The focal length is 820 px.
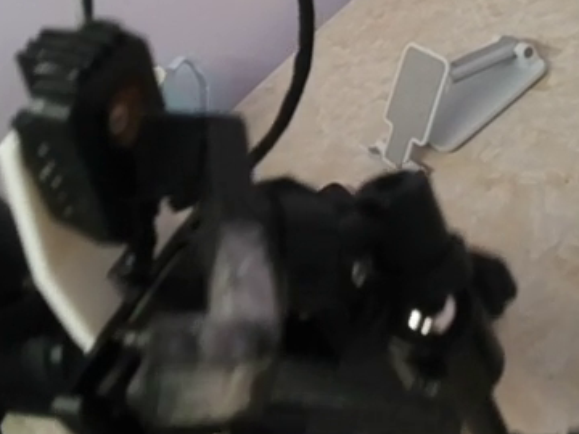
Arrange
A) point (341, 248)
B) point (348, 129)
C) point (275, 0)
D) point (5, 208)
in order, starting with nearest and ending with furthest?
point (341, 248), point (5, 208), point (348, 129), point (275, 0)

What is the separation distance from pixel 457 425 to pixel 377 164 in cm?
47.4

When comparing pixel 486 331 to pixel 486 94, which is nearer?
pixel 486 331

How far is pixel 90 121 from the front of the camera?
0.189 m

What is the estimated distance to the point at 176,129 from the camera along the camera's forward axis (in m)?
0.202

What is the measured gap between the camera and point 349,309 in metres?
0.202

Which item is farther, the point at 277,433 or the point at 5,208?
the point at 5,208

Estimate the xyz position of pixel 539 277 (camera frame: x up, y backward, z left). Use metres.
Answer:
(-0.037, -0.489, -0.153)

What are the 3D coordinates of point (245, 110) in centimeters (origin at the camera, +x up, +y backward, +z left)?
(11.2, -85.4, 4.6)

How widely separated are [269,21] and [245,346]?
803 millimetres

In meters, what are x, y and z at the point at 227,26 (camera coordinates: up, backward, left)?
(0.211, -0.893, 0.069)

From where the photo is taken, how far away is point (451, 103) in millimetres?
650

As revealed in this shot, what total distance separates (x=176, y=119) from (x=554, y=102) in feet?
1.491

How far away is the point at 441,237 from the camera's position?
19.6 centimetres

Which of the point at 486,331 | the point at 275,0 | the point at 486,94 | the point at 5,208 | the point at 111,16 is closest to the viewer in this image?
the point at 486,331

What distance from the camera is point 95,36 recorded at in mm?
191

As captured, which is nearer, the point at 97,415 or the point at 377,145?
the point at 97,415

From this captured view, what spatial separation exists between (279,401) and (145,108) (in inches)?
3.18

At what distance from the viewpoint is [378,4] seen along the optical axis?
2.824 feet

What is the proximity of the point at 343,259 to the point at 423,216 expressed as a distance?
0.022m

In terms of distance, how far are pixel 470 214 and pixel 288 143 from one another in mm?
244

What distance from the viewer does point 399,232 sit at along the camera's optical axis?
0.618 feet

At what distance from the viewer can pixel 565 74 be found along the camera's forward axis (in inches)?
23.87
